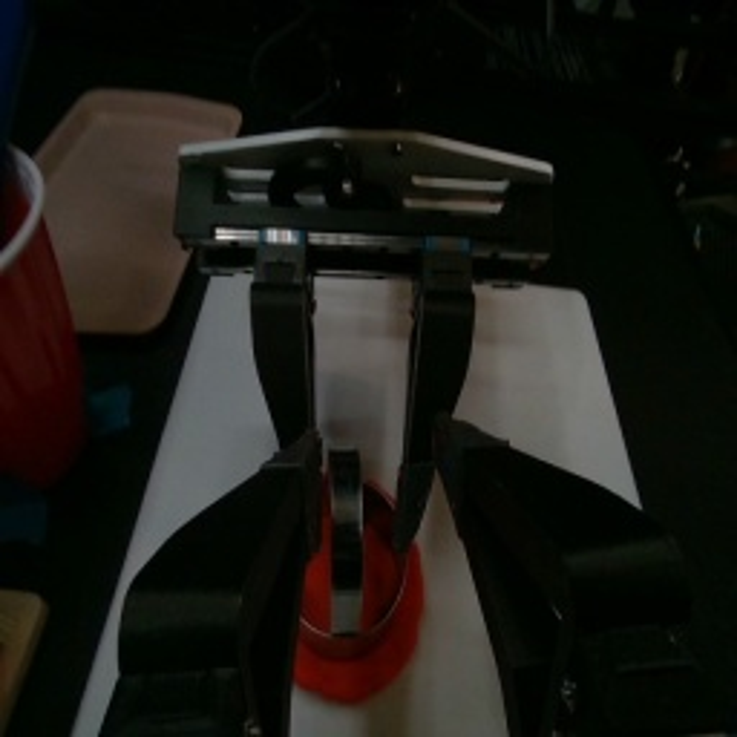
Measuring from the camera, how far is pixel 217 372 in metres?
0.328

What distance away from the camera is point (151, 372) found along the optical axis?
32.5 cm

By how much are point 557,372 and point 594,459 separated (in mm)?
61

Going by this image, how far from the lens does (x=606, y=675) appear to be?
67 mm

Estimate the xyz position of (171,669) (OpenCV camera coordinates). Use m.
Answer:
(-0.031, 0.034, 0.069)

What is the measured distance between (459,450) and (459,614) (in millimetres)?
156

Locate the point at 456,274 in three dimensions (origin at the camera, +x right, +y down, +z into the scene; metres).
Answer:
(0.032, -0.028, 0.168)

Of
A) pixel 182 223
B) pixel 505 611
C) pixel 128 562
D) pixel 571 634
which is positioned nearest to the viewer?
pixel 571 634

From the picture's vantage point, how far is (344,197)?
0.546ft

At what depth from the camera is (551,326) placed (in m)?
0.373

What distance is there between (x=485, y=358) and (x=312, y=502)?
246 mm

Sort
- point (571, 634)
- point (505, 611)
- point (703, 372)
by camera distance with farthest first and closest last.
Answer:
point (703, 372) → point (505, 611) → point (571, 634)

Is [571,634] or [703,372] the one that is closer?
[571,634]

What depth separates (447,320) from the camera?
16.9cm

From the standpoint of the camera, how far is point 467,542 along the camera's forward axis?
0.121m

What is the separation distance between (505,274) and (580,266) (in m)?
0.285

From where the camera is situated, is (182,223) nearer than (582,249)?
Yes

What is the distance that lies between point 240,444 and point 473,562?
211mm

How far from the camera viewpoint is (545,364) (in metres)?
0.349

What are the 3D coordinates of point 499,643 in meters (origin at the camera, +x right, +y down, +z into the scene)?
(0.030, 0.047, 0.104)

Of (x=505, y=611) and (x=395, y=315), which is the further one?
(x=395, y=315)

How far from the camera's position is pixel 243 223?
0.538 feet

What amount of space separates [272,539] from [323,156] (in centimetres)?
10.9
